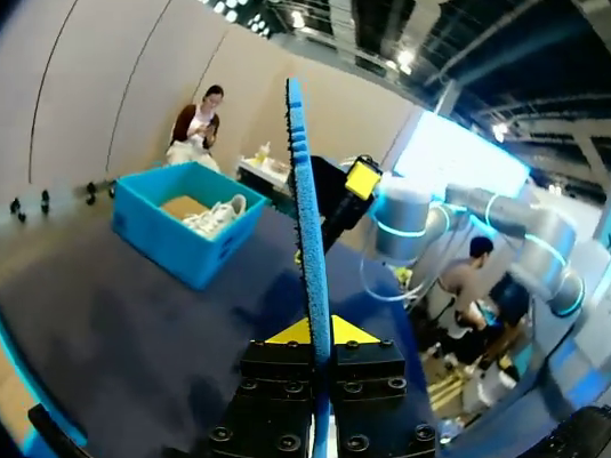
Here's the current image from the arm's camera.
The actual distance between point 522,185 and point 163,313 is close to 2.104 meters.
Point 143,321 is at a depth of 0.349 meters.
By my estimate, point 522,185 is 1.225 meters from the camera.
